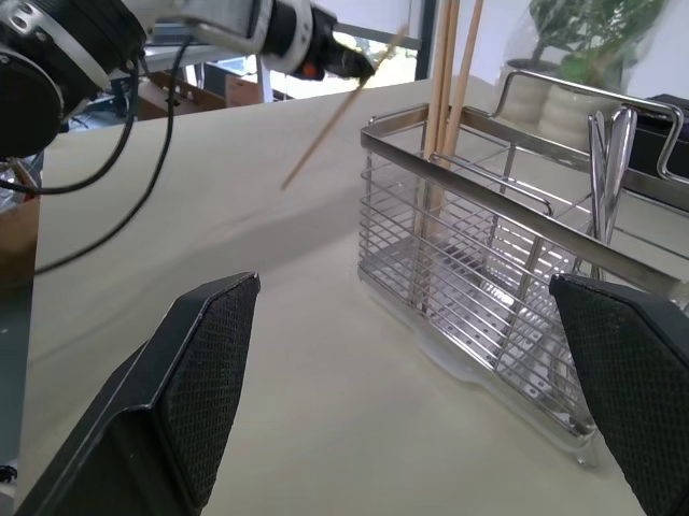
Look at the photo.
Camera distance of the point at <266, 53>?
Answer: 0.337 metres
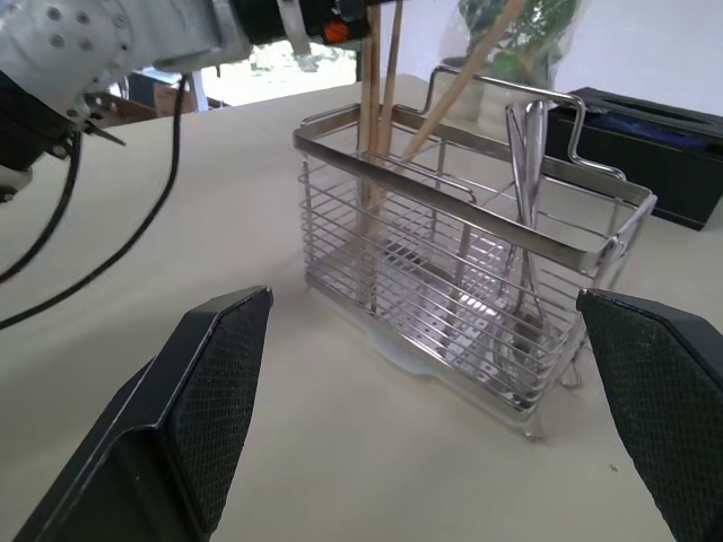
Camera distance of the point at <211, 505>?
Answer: 0.068 metres
